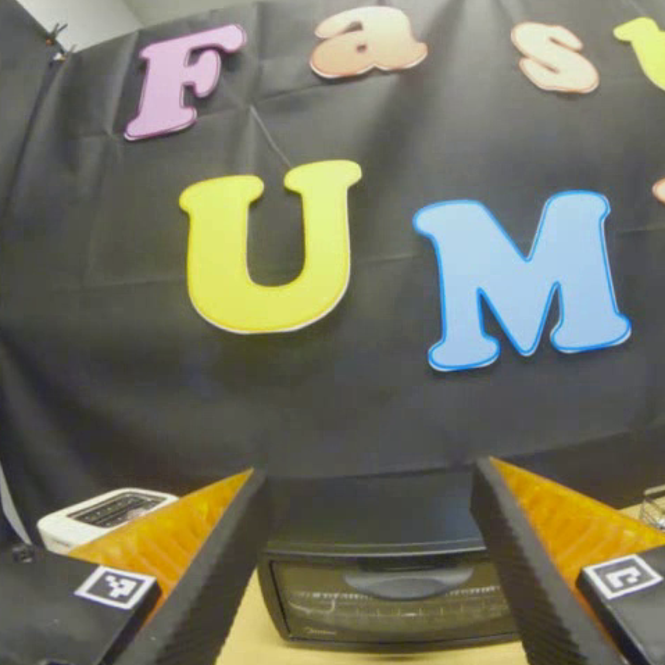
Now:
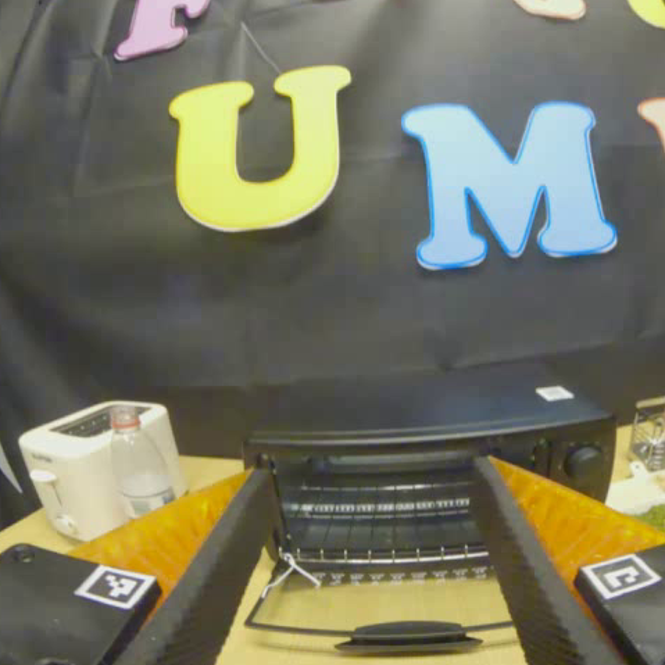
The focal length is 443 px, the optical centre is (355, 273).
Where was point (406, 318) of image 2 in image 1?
[418, 419]
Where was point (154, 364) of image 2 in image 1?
[169, 456]
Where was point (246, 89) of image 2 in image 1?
[256, 184]
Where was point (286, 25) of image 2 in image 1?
[296, 110]
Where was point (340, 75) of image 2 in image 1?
[351, 170]
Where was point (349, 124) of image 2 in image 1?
[360, 222]
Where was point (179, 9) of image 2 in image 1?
[188, 86]
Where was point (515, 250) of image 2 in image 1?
[528, 349]
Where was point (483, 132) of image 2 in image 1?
[496, 229]
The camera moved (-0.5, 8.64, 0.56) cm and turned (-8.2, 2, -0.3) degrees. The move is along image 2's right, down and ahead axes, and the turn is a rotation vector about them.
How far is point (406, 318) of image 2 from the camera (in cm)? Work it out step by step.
In image 1: (418, 419)
Lens distortion: too large to triangulate
Depth ≈ 70.5 cm
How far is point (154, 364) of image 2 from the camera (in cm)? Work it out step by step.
In image 1: (169, 456)
Lens distortion: too large to triangulate
Depth ≈ 73.1 cm
